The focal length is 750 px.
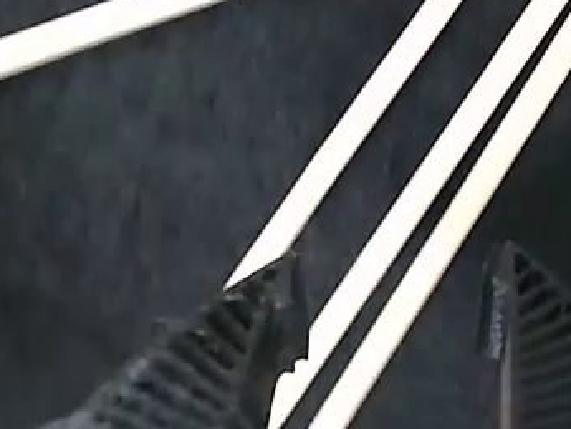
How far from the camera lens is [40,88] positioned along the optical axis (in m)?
0.155

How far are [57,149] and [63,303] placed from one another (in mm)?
33

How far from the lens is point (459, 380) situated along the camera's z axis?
0.164 m

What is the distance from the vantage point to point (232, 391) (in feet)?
0.331

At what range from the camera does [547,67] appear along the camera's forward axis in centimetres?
14.5

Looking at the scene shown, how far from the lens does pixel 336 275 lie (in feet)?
0.524

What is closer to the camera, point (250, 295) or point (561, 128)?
point (250, 295)

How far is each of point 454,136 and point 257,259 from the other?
0.048 meters

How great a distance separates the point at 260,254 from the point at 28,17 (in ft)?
0.215

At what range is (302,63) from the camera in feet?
0.486

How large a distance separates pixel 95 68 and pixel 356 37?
0.172 feet

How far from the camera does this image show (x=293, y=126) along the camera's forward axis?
0.497ft

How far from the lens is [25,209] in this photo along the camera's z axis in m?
0.162

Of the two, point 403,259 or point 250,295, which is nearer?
point 250,295

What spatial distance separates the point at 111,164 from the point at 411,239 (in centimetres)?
6.3

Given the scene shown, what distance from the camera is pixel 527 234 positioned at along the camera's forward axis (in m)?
0.155

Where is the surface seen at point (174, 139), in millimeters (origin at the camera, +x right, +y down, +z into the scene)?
(-22, -15, 154)

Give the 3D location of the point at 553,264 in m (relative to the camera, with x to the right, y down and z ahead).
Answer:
(0.057, 0.011, 0.155)

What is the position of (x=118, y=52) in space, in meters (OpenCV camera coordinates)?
(-0.033, -0.032, 0.151)

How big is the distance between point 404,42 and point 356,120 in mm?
18
